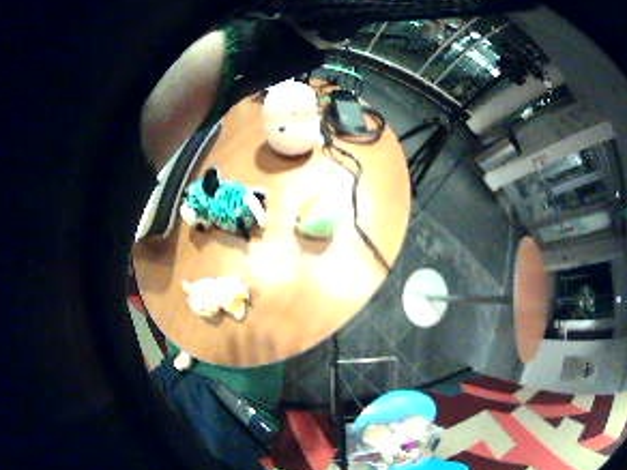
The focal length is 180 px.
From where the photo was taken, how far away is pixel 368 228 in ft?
1.018

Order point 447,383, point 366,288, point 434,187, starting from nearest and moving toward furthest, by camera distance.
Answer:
point 366,288 → point 447,383 → point 434,187

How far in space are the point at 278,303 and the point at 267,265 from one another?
0.063m

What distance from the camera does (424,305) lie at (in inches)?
43.53

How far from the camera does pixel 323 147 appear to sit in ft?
1.165

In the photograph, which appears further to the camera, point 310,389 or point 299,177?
point 310,389

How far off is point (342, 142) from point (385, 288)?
1133mm

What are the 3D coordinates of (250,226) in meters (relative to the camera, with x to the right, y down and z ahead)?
(-0.111, -0.015, 0.300)

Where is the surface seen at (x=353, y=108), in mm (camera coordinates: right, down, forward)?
(66, -304, 347)

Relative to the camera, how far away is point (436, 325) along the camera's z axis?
1.081 m

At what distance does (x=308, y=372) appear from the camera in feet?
3.292

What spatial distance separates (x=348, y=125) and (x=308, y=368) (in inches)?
52.78

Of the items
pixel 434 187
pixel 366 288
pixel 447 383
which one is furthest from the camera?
pixel 434 187

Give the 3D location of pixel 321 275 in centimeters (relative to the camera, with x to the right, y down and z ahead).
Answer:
(1.1, 6.5, 28.3)

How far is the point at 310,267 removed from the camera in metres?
0.287

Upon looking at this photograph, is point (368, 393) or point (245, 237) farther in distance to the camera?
point (368, 393)

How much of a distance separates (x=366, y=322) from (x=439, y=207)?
4.285 feet

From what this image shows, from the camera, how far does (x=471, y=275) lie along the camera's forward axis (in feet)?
3.860

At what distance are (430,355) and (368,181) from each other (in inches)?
60.69

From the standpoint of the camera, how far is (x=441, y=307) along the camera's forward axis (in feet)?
3.565

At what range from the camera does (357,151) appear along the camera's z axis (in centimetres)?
35.8

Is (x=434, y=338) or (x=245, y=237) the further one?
(x=434, y=338)

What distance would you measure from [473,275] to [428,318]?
2.396 feet
